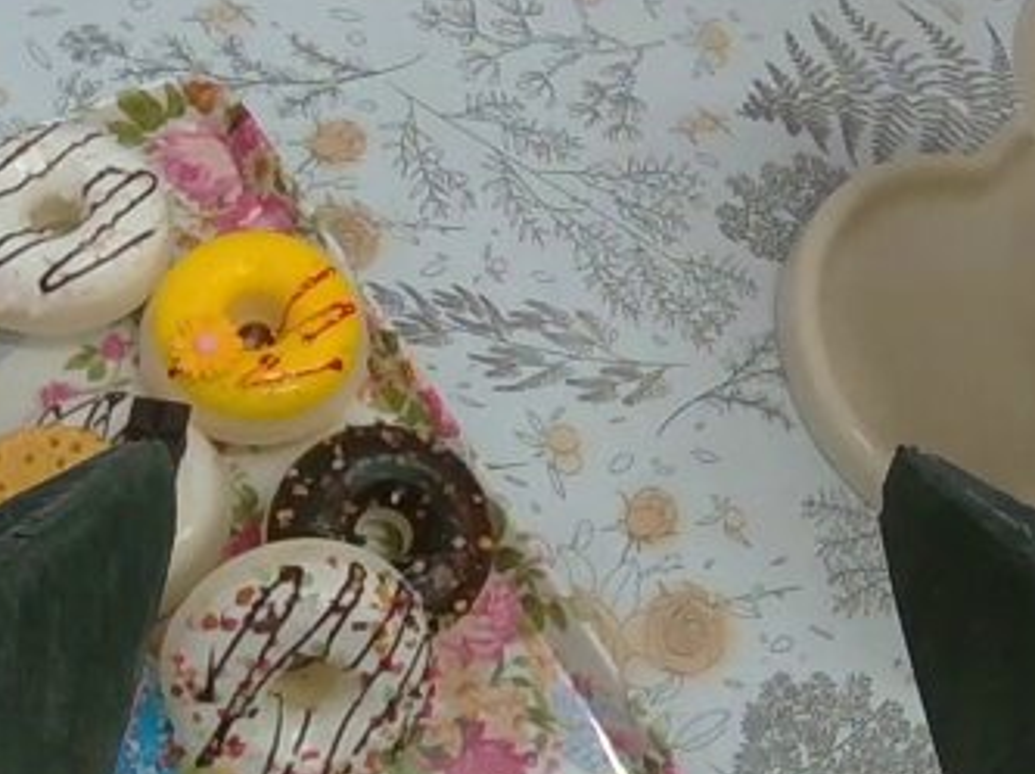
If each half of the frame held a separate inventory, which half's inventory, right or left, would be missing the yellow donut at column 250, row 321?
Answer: Right.
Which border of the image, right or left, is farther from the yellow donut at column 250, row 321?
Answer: Right.
